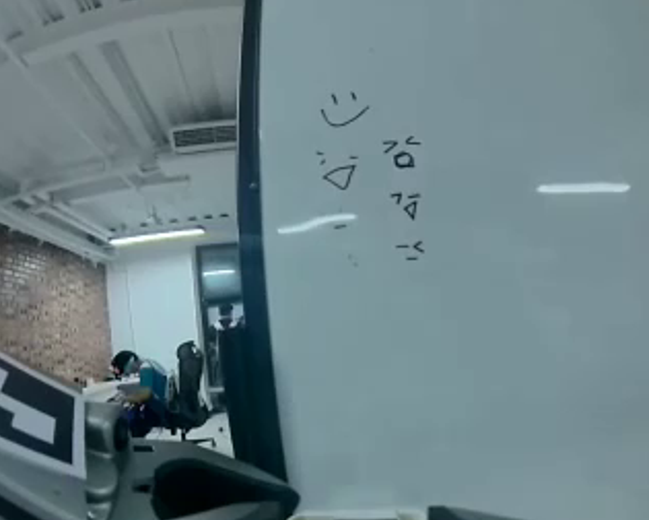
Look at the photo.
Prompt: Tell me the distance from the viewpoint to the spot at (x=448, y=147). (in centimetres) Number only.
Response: 25.4

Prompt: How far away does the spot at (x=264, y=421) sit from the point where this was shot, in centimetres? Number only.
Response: 22.2

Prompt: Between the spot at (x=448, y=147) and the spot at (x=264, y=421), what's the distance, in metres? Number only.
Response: 0.271

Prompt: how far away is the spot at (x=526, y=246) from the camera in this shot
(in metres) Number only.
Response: 0.229

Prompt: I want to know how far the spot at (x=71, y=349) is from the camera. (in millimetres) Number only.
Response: 2945

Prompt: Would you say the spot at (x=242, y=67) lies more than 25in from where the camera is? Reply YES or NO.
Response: NO

